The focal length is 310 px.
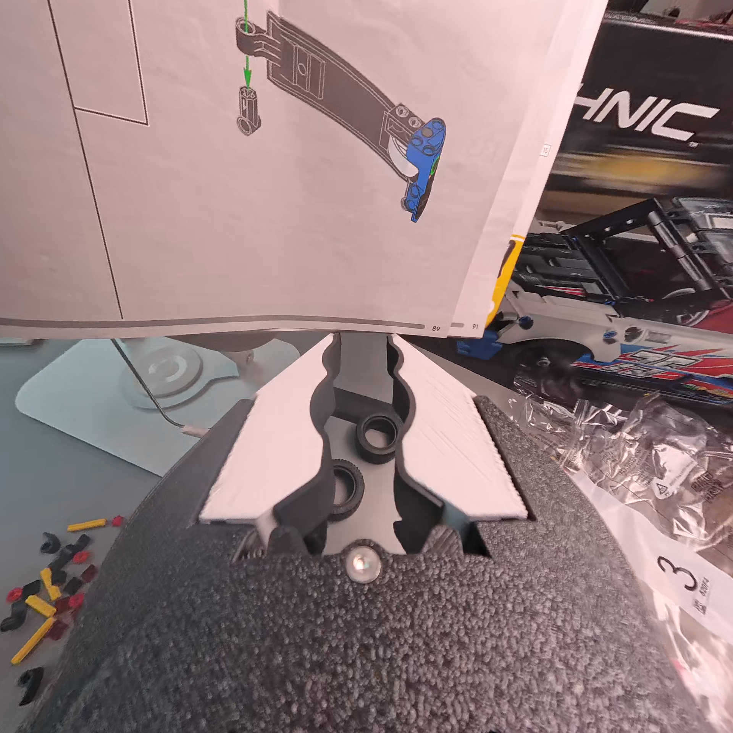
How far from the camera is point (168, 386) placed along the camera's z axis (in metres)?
0.29

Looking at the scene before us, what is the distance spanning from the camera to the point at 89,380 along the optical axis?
0.30 m

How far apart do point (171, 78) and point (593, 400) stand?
0.34 m

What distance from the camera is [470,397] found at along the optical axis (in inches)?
3.75

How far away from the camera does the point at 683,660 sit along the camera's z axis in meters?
0.17

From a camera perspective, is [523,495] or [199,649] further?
[523,495]

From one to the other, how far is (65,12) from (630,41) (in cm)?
21.0

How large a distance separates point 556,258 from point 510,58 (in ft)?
0.48

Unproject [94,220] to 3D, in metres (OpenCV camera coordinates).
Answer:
(-0.078, -0.042, 0.088)

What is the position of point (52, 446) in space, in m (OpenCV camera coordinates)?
(-0.270, 0.068, 0.264)

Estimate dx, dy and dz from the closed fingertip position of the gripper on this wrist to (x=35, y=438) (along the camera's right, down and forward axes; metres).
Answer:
(-0.287, 0.077, 0.114)

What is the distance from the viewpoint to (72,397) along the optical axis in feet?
0.95

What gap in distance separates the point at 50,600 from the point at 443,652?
0.971ft

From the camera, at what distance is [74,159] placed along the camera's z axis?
0.08 metres

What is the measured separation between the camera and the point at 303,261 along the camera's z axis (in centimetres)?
11.2

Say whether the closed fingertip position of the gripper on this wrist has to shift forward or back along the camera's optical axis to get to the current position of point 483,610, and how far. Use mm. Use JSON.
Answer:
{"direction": "back", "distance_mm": 106}

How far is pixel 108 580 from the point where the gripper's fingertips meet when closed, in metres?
0.12

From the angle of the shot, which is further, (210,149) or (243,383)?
(243,383)

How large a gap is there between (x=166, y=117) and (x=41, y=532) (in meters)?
0.30

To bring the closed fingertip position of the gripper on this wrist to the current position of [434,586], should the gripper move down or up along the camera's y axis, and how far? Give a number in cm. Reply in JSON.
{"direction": "down", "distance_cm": 5.0}

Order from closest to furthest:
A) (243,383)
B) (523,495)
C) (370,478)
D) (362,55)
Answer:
(523,495), (362,55), (370,478), (243,383)

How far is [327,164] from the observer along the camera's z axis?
10.1cm

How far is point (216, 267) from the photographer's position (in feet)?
0.34

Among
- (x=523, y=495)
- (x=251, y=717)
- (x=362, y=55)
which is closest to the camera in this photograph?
(x=251, y=717)

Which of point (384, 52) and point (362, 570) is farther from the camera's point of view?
point (384, 52)

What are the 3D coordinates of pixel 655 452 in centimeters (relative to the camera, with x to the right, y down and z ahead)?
(21.3, 6.4, 22.7)

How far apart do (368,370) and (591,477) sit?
0.697 feet
